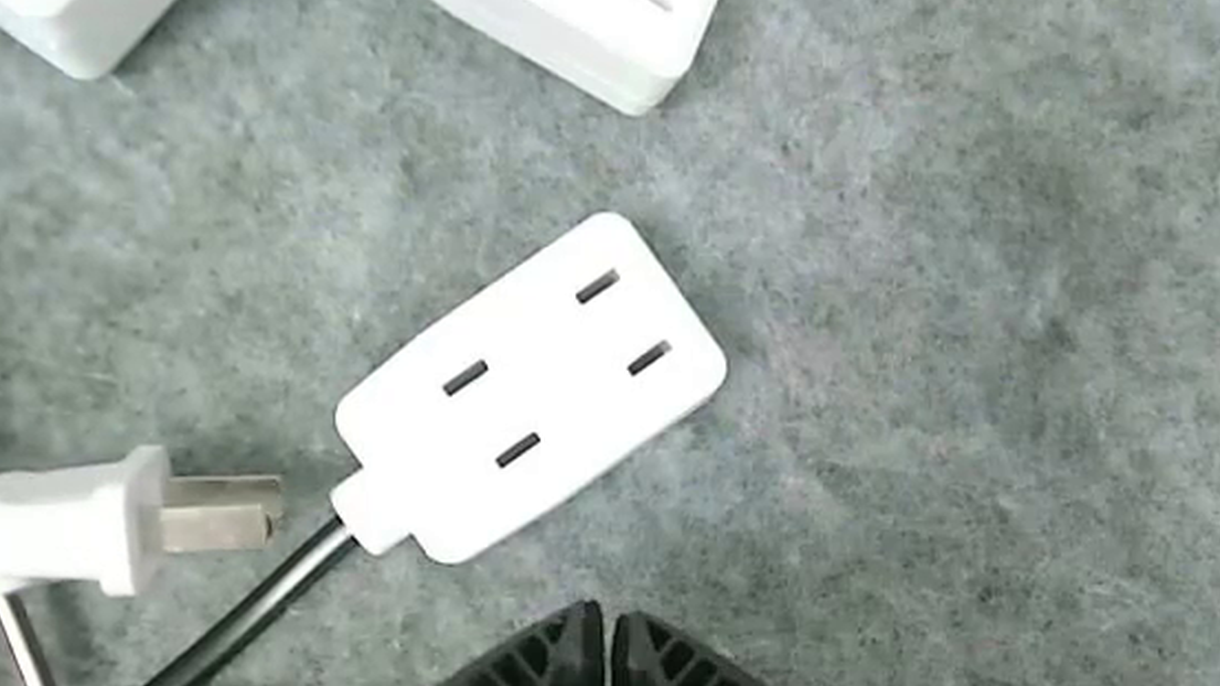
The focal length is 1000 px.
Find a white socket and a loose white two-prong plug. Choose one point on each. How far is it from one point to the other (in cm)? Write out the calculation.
White socket: at (528, 389), depth ≈ 14.0 cm
Loose white two-prong plug: at (80, 530), depth ≈ 12.8 cm
Offset across the image ≈ 5.8 cm
Depth offset = 14.0 - 12.8 = 1.2 cm
Total distance = √(offset across the image² + depth offset²) = √(5.8² + 1.2²) = 5.9 cm
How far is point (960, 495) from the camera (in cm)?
16.6
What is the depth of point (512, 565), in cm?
15.5
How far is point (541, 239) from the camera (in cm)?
15.9
